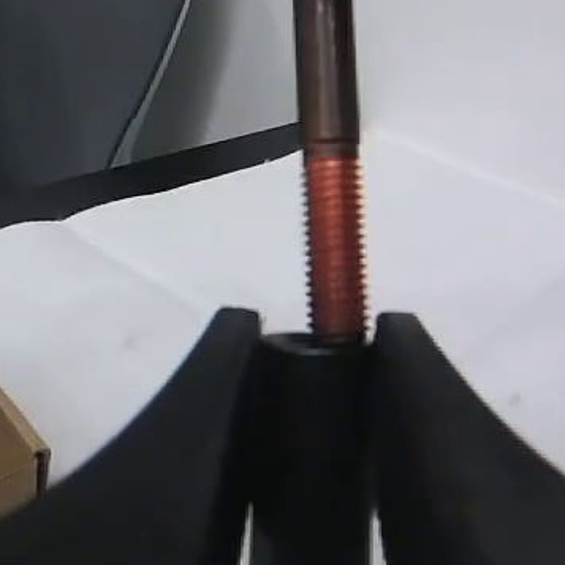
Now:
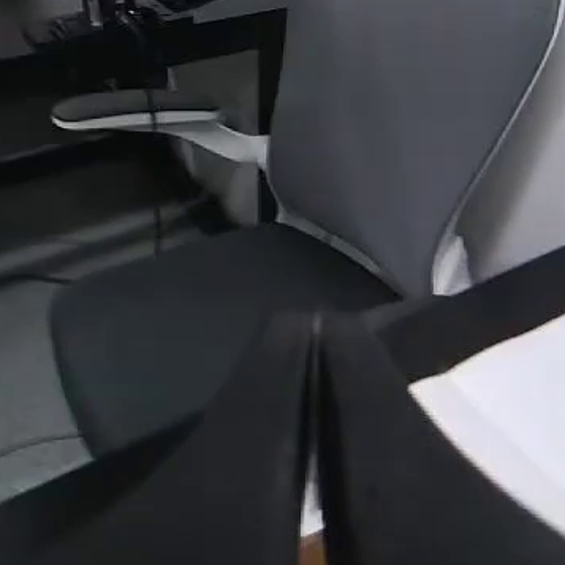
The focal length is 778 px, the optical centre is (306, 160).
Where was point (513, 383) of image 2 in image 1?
[135, 223]
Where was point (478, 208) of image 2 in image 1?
hidden
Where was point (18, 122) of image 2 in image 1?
out of view
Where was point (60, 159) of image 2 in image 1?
out of view
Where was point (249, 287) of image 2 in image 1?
out of view
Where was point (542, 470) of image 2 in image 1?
[147, 275]
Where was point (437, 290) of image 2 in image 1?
hidden
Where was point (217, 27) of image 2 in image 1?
out of view
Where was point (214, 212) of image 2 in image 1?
out of view
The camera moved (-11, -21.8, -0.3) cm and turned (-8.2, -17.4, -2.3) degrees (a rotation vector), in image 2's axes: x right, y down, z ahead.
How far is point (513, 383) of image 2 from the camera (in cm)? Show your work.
In image 1: (135, 223)
Lens distortion: small
With the camera's turn undone = (135, 223) rotated by (8.2, 17.4, 2.3) degrees = (374, 108)
Parallax in y = 108 - 383 = -275 px
Pixels from centre = 108 - 160 = -52 px
Depth = (focal length × move down - pixels from centre × move ahead) / parallax = (778 × (-21.8) - (-52) × (-0.3)) / (-275) = (-16960.4 - 15.6) / (-275) = -16976 / (-275) = 61.7 cm
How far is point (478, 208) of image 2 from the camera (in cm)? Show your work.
In image 1: hidden, so can't triangulate
Estimated depth ≈ 113.6 cm
